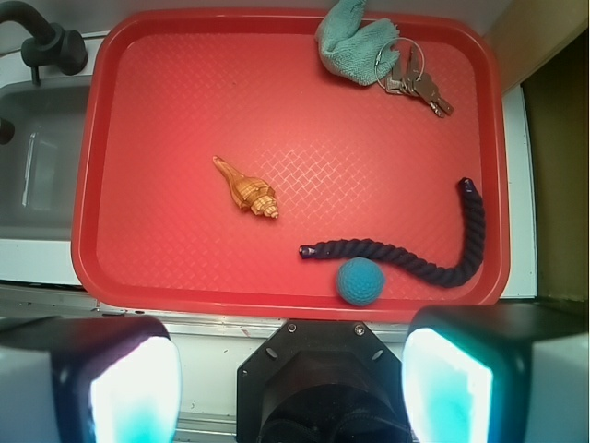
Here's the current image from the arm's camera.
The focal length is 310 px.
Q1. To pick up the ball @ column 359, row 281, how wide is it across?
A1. 4.2 cm wide.

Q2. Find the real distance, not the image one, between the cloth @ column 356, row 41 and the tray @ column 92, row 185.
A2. Looks like 29.5 cm.

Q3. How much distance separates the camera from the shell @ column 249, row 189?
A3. Estimated at 27.0 cm.

